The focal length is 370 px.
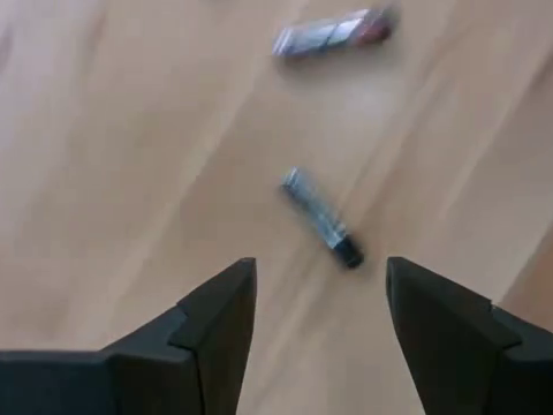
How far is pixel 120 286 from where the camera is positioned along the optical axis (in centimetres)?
14.3

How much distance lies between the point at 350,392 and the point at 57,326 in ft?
0.393

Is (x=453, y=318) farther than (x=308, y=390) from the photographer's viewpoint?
No

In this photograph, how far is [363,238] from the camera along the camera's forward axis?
15.0cm

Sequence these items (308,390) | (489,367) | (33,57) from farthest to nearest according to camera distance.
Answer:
1. (308,390)
2. (33,57)
3. (489,367)

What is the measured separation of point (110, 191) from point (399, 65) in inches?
4.74

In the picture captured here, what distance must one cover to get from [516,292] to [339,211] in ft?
0.291

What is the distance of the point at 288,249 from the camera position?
148 millimetres

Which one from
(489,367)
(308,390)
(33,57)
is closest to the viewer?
(489,367)

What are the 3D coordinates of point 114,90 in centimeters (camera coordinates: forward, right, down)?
(13.6, -5.8, -4.2)

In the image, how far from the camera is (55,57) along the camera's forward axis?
13.4cm

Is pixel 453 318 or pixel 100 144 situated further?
pixel 100 144

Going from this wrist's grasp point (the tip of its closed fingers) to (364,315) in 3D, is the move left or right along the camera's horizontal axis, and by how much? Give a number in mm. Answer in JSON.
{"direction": "right", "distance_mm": 22}

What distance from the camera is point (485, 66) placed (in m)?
0.147

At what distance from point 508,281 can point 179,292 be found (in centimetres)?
13.9

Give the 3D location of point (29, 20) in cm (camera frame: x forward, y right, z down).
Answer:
(13.2, -8.5, -6.5)

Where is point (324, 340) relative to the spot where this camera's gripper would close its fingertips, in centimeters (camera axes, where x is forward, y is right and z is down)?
(4.4, 0.5, 3.5)

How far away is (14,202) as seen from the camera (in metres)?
0.137

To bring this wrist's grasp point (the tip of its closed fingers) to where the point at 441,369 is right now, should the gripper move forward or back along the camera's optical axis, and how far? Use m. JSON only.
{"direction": "back", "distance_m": 0.034}

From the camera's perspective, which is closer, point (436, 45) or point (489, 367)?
point (489, 367)

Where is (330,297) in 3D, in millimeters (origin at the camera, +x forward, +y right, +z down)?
(151, 22, 37)

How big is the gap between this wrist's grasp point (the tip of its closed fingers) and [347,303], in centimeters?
4.9

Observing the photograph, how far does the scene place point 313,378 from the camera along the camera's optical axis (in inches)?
6.05

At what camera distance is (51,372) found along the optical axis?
3.6cm

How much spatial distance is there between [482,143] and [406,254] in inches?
2.19

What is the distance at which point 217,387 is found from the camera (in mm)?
69

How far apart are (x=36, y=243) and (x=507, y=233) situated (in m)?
0.188
